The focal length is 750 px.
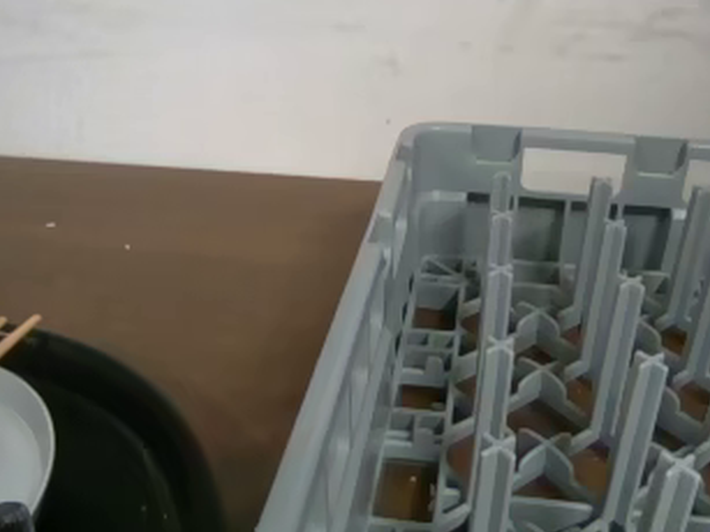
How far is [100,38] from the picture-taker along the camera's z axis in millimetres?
618

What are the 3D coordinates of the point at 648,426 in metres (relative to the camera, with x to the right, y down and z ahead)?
(0.106, 0.058, 0.265)

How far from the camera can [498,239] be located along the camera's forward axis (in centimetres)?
42.2

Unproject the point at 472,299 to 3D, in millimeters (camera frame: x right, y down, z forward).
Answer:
(71, 20, 447)

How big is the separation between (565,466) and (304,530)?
15.4 centimetres

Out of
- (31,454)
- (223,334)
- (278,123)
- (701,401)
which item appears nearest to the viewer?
(31,454)

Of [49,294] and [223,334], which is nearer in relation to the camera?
[223,334]

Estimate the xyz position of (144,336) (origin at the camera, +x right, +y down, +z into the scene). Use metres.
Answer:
(-0.120, 0.041, 0.439)

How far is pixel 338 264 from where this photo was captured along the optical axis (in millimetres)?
513

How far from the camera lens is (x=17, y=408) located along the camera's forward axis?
0.353 meters

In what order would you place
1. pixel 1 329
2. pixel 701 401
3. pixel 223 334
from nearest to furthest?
pixel 701 401
pixel 1 329
pixel 223 334

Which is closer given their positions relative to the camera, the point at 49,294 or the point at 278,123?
the point at 49,294

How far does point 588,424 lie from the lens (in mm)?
342

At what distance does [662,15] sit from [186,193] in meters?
0.390

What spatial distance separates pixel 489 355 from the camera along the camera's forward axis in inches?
10.49

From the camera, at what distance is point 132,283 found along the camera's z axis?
0.492m

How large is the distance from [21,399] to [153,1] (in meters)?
0.363

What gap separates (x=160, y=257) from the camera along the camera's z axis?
52.3cm

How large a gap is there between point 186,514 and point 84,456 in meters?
0.065

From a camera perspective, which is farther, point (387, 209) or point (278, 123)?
point (278, 123)

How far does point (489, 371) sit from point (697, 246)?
227mm

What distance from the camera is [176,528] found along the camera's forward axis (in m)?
0.308

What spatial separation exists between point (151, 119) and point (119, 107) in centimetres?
2.8
